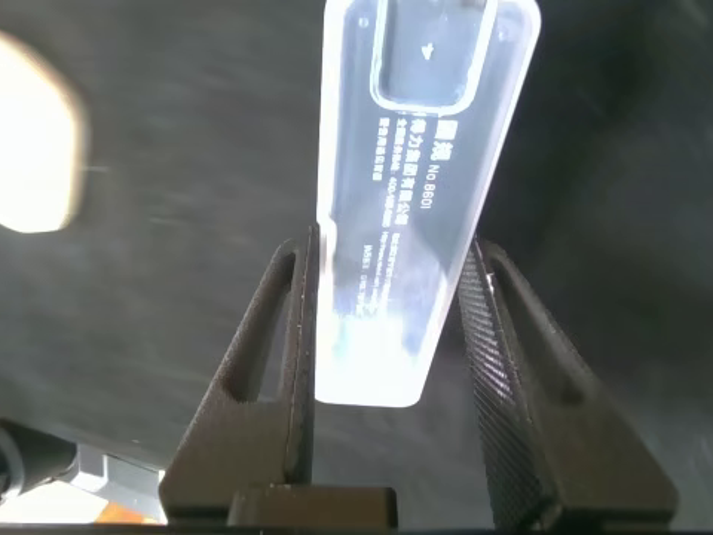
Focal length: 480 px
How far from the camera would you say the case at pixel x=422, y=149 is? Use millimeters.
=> 99 millimeters
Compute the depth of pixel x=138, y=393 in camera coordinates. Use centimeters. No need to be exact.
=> 34 centimeters
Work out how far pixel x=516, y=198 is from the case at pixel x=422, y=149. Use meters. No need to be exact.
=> 0.06 meters
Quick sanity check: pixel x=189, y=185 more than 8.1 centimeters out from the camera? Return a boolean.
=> True
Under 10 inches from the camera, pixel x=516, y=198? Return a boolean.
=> True
